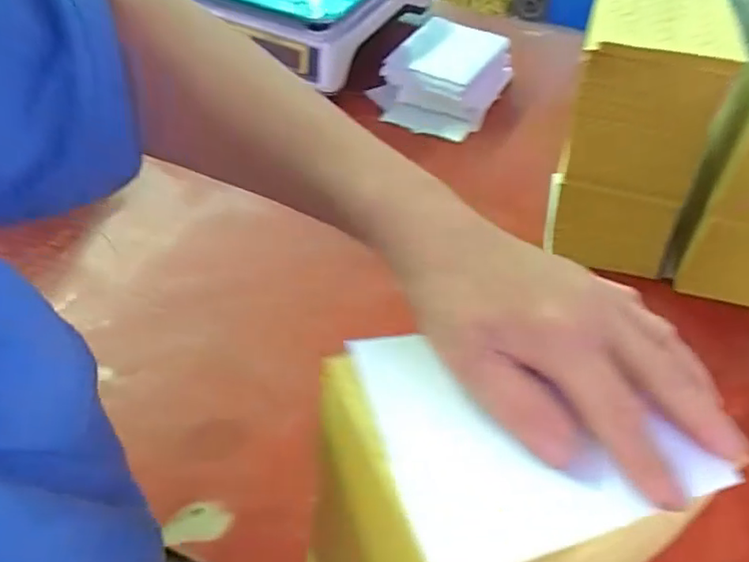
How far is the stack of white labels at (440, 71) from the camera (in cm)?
81.4
